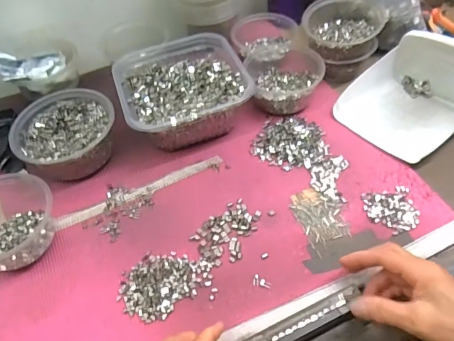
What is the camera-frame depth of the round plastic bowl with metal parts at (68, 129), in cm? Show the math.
Edge pixels: (8, 134), (112, 134)
Real size parallel to the image plane: about 14.4 cm
Apparent size = 112 - 8 = 104 px
Focal length: about 410 px
Distance = focal length * real size / apparent size = 410 * 14.4 / 104 = 56.8 cm
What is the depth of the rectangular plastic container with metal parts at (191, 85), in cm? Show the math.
Edge pixels: (124, 118), (252, 77)
Real size parallel to the image plane: about 19.6 cm
Apparent size = sqrt((252 - 124)^2 + (118 - 77)^2) = 134 px
Distance = focal length * real size / apparent size = 410 * 19.6 / 134 = 60.0 cm
